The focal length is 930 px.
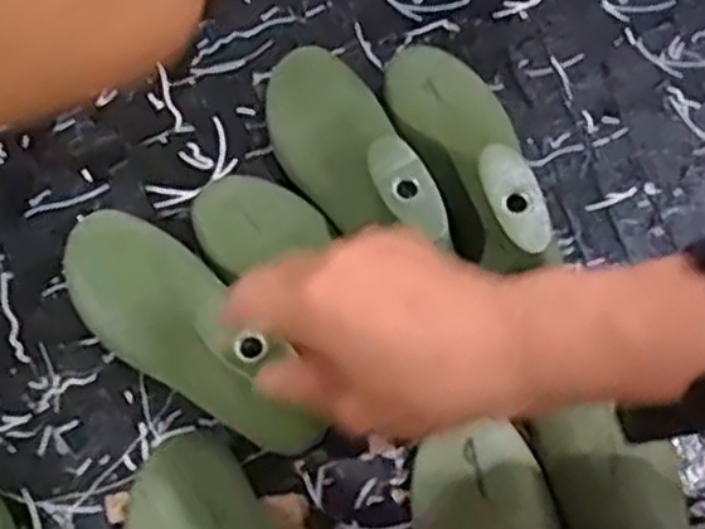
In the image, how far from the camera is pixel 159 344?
50.2 cm

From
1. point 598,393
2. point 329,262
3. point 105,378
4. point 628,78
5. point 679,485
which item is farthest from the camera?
point 628,78

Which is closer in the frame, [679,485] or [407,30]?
[679,485]

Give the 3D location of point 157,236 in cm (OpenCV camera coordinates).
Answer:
(-11.3, -1.6, 54.5)

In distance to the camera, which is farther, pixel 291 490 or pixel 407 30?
pixel 407 30

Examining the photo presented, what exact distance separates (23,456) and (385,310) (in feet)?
0.93

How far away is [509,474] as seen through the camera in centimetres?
45.9

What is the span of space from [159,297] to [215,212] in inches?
2.78

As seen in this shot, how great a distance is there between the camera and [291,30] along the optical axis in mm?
643

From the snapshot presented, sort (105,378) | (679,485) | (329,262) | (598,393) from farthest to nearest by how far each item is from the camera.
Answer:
1. (105,378)
2. (679,485)
3. (329,262)
4. (598,393)

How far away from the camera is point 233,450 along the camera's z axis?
1.601ft

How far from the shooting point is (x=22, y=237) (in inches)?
23.10

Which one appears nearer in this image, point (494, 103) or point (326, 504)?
point (326, 504)

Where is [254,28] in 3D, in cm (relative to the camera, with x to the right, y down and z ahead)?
(-6.7, -16.3, 64.8)

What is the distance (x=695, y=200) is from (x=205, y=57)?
33.4cm

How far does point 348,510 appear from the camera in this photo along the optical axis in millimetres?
490

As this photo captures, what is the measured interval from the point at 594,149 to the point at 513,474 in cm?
22.4

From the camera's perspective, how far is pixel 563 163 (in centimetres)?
57.2

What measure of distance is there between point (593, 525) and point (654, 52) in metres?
0.33

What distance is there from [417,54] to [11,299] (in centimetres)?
29.1

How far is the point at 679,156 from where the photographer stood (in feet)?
1.87

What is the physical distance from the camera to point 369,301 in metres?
0.33

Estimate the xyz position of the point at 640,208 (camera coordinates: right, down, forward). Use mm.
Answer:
(173, -34, 555)
